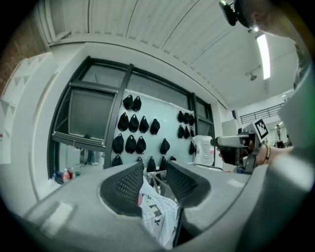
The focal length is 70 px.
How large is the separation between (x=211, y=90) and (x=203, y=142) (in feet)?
6.112

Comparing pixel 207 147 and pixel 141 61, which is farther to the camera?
pixel 141 61

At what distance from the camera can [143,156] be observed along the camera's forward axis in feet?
3.572

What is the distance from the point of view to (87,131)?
0.943 meters

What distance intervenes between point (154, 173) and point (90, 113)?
1.257m

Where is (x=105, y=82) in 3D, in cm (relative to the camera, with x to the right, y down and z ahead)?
(-91.3, -76.4, 112.9)

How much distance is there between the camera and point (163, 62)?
1.212m

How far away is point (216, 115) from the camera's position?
200.7 centimetres

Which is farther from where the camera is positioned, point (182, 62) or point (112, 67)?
point (182, 62)

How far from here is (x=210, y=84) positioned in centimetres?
180.3

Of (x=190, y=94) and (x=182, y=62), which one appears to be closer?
(x=182, y=62)

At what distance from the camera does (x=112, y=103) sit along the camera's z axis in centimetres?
95.9

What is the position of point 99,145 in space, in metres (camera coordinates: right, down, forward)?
(-0.702, 0.277, 0.792)

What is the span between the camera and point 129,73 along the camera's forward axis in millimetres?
1146

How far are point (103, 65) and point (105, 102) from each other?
0.926 metres

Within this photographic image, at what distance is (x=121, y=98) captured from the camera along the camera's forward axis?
1019 millimetres

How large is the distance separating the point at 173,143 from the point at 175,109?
72.3cm
